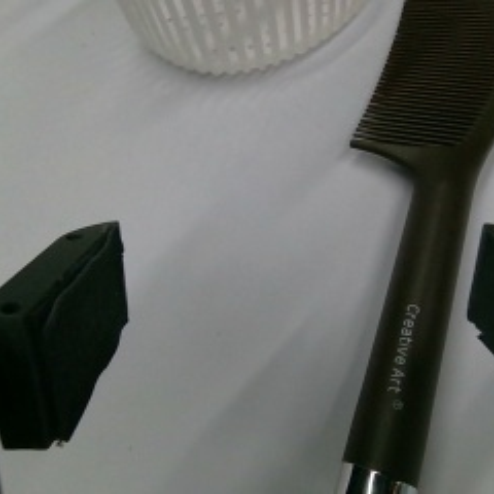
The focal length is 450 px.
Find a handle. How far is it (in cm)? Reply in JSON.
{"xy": [396, 398], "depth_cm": 11.1}
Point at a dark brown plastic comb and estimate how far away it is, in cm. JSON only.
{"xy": [445, 95], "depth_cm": 16.7}
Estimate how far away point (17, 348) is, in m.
0.065
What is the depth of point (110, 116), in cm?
19.4
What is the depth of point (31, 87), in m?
0.210
